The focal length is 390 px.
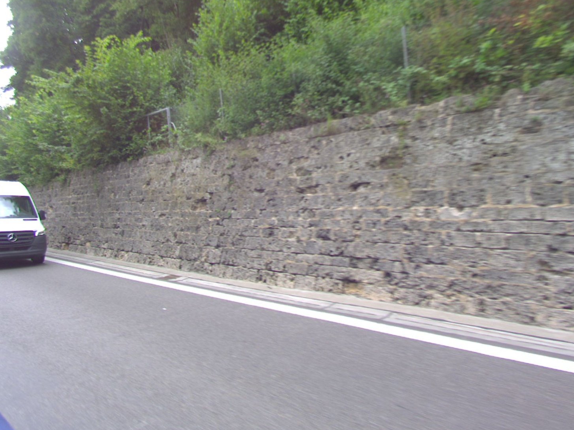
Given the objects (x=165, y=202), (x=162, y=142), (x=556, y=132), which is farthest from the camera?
(x=162, y=142)

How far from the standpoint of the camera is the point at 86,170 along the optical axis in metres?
15.9

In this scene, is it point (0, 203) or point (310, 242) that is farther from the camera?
point (0, 203)

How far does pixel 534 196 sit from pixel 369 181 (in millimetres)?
2461

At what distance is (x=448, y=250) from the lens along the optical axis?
5.52 meters

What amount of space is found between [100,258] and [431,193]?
35.3 feet

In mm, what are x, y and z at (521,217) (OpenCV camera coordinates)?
(3006, 25, 5028)

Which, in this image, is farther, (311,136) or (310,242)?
(311,136)

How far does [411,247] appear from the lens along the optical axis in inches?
232

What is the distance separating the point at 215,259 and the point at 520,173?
615 centimetres

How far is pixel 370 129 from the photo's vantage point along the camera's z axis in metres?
6.93

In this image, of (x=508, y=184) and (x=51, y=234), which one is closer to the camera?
(x=508, y=184)

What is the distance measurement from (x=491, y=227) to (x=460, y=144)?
51.2 inches

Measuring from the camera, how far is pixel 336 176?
717 cm

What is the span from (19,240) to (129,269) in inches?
194

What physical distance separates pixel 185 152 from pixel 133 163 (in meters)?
3.11

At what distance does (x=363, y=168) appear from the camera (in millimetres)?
6811

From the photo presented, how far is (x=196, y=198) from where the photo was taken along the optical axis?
394 inches

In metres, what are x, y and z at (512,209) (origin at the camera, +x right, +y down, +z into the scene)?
(2.94, -0.07, 5.12)

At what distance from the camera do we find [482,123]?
569 centimetres

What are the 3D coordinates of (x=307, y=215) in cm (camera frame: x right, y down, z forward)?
(39, 1, 738)

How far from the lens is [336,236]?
22.4 feet

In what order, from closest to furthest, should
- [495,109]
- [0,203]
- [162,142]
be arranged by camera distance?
1. [495,109]
2. [162,142]
3. [0,203]
